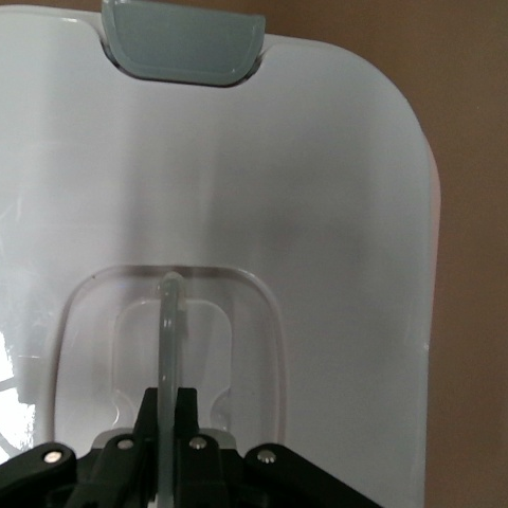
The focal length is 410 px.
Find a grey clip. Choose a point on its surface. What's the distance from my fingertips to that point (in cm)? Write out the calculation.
Where the fingertips would meet: at (170, 413), depth ~ 16.4 cm
Grey clip: at (158, 41), depth ~ 19.2 cm
Forward = object depth - fingertip depth = 19.2 - 16.4 = 2.8 cm
Right of the fingertips ~ -0.7 cm
Down from the fingertips ~ -16.4 cm
Distance = sqrt(forward**2 + right**2 + down**2) = sqrt(2.8**2 + (-0.7)**2 + (-16.4)**2) = 16.7 cm
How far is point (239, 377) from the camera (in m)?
0.194
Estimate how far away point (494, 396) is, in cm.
38.0
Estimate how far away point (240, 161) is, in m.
0.197
